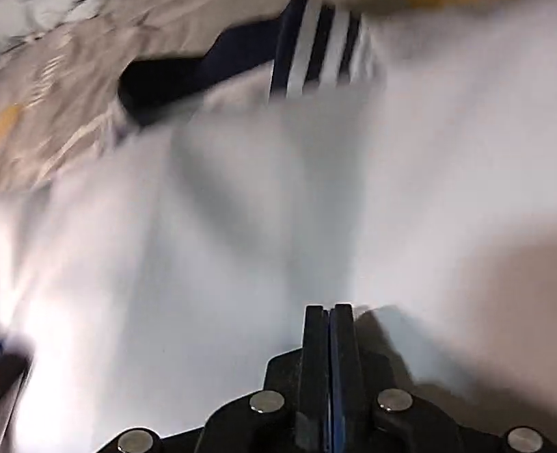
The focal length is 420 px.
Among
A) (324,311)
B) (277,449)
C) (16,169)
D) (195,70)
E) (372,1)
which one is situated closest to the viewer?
(277,449)

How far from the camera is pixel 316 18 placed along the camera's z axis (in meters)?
0.20

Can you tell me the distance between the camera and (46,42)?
56.9 cm

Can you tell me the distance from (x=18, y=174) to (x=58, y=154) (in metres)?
0.07

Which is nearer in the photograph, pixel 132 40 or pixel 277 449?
pixel 277 449

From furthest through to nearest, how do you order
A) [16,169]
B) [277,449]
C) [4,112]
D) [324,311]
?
1. [4,112]
2. [16,169]
3. [324,311]
4. [277,449]

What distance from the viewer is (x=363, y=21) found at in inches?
7.85

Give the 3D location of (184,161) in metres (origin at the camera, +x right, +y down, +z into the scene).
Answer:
(-0.041, -0.028, 0.178)

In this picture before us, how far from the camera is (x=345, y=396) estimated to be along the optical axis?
0.270 feet

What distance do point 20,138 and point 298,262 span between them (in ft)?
1.41

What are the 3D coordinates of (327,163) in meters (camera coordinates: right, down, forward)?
(0.018, -0.024, 0.155)

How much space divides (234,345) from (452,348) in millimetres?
68

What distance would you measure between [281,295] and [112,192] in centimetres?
10.8

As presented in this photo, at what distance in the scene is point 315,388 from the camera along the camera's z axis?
0.279 feet

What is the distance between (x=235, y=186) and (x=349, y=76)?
0.08m

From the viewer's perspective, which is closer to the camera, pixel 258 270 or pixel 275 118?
pixel 258 270

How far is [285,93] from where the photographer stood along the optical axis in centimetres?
19.5

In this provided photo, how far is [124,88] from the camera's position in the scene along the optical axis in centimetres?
25.6

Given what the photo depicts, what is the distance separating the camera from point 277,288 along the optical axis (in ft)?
0.46

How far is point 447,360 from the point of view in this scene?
0.354 feet

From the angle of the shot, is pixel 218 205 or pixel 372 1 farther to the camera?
pixel 372 1

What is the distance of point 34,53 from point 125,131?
1.678 ft

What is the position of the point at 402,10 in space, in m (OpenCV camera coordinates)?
(0.071, -0.127, 0.216)
